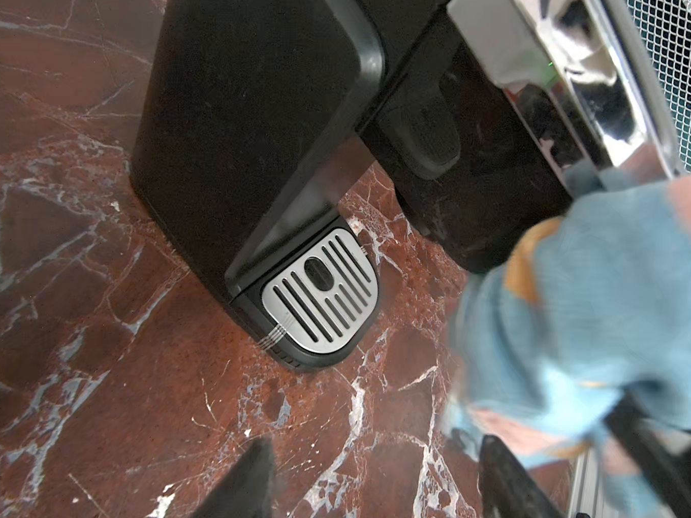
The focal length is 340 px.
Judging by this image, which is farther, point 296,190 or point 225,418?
point 225,418

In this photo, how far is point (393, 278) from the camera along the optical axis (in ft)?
1.134

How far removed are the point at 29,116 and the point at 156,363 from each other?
0.525 feet

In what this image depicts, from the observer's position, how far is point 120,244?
225 mm

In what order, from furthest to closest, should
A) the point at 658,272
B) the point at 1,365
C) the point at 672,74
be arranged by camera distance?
1. the point at 672,74
2. the point at 1,365
3. the point at 658,272

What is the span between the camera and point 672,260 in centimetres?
7.7

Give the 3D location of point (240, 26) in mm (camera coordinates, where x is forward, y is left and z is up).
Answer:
(134, 39, 83)

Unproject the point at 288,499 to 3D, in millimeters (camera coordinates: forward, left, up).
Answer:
(222, 35, -144)

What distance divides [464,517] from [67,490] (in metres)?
0.281

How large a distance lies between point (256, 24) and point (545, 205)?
0.393 feet

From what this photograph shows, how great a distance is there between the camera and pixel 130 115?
25.9 cm

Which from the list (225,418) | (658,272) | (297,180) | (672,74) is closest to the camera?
(658,272)

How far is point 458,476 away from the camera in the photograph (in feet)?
0.982

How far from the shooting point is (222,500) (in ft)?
0.240

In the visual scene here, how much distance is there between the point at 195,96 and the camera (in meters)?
0.166

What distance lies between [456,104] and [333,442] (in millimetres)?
228

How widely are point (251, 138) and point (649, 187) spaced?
0.475 ft

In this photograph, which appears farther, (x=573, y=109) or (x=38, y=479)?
(x=38, y=479)

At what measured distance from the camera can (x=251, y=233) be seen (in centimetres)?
18.7

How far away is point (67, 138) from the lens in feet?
0.759

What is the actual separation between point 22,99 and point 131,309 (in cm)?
13.8

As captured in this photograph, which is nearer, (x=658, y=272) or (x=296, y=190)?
(x=658, y=272)

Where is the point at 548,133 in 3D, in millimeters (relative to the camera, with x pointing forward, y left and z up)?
(94, -59, 34)
